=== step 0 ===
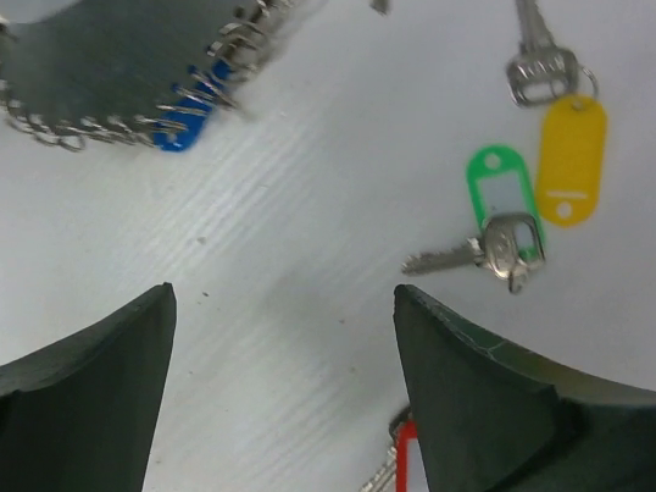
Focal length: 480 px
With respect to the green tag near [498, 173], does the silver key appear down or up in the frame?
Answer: Up.
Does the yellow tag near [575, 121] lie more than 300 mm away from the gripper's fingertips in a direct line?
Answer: No.
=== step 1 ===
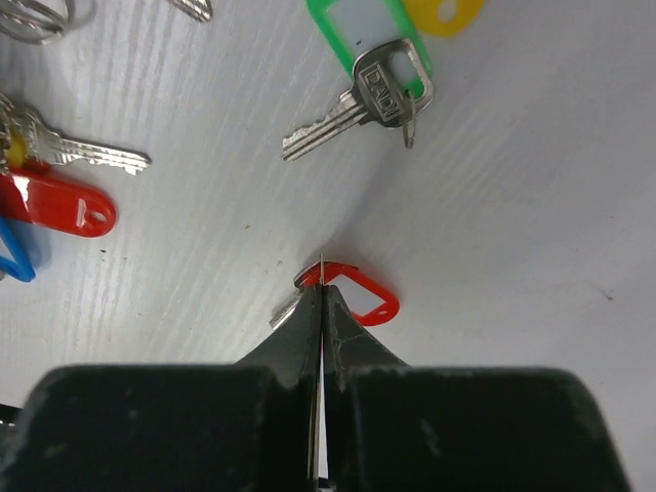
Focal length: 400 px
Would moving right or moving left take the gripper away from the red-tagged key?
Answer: Right.
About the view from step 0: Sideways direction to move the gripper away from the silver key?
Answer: Left.
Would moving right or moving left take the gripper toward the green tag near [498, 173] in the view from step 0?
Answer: Right.
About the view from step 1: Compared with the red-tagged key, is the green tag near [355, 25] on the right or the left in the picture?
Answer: Right.
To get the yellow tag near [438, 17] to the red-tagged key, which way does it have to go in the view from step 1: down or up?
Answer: Down.
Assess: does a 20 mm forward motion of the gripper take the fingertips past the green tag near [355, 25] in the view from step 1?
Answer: No.
